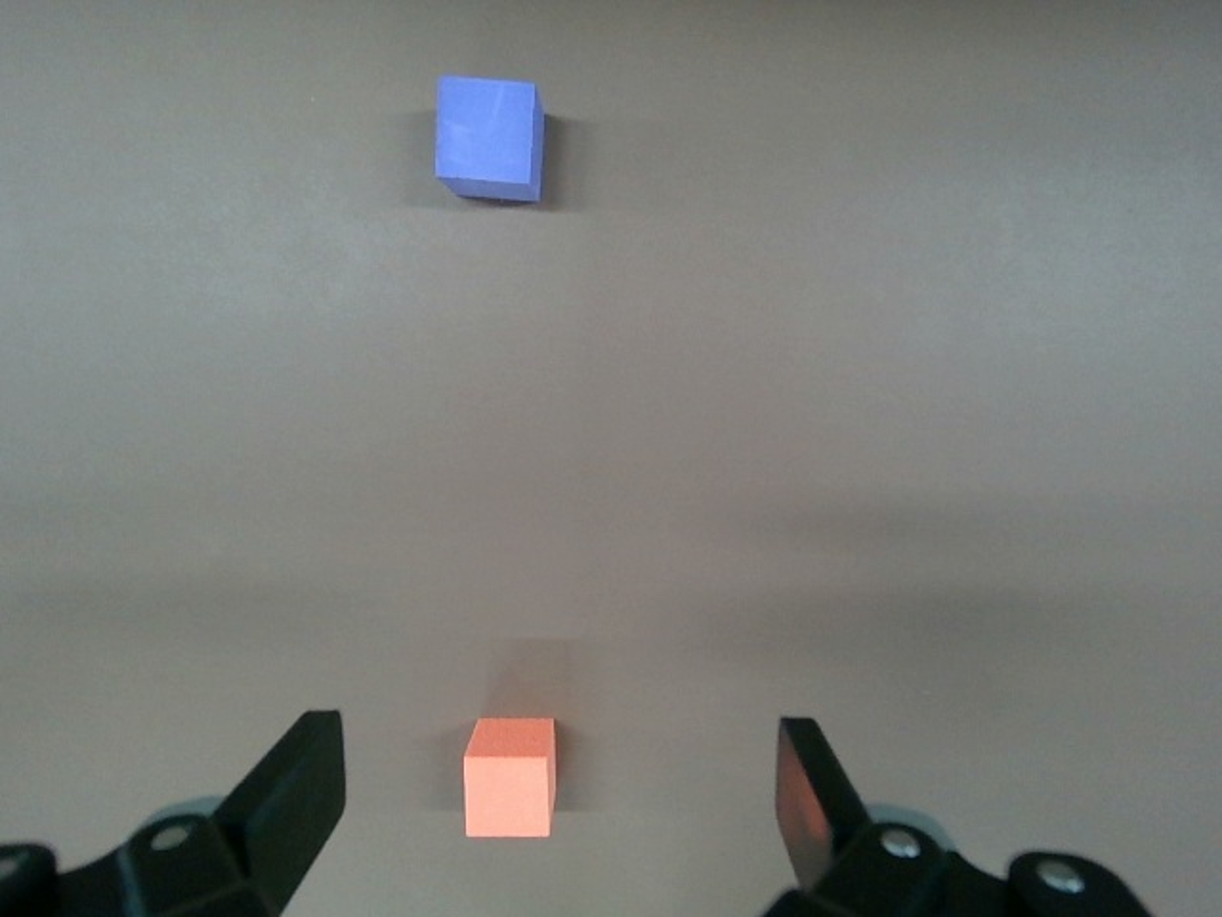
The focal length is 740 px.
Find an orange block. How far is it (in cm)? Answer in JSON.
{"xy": [510, 753], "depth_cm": 53.4}
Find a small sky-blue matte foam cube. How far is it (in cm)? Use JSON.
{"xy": [489, 119], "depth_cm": 45.7}
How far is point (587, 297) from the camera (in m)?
0.531
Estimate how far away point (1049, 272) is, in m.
0.531
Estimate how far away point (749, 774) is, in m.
0.591
